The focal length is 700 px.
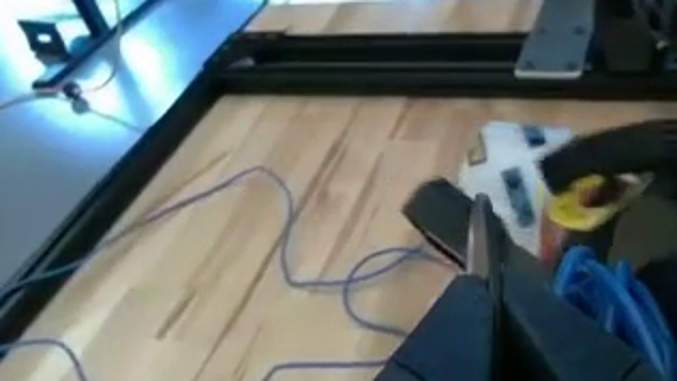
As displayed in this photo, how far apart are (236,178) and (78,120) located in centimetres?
208.8

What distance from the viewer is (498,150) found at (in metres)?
0.351

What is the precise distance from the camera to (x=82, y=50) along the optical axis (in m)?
2.812

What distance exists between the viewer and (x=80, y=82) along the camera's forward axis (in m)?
2.691

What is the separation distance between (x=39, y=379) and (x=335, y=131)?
0.273m

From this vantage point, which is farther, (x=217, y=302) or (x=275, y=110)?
(x=275, y=110)

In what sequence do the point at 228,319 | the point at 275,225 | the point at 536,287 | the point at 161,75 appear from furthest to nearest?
the point at 161,75 > the point at 275,225 > the point at 228,319 > the point at 536,287

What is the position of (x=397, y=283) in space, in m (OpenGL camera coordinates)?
(0.037, -0.057, -0.425)

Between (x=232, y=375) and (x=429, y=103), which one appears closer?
(x=232, y=375)

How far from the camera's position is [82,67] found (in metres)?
2.784

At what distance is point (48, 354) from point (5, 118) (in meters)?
2.375

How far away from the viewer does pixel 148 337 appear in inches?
17.51

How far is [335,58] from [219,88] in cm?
11.1

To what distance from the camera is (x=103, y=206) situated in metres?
0.545

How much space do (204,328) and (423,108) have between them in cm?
24.7

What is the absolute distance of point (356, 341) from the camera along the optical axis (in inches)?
15.75

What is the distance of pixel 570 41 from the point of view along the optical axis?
539 millimetres

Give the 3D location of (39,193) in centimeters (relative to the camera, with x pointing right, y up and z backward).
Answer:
(-87.3, -0.9, -214.4)

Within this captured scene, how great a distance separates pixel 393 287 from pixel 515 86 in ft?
0.685

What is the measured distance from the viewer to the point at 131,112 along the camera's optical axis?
7.961 feet

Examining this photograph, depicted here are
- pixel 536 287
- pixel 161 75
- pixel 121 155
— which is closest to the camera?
pixel 536 287

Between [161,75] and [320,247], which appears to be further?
[161,75]

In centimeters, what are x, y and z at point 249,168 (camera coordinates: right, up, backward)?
(-6.8, 1.8, -55.6)
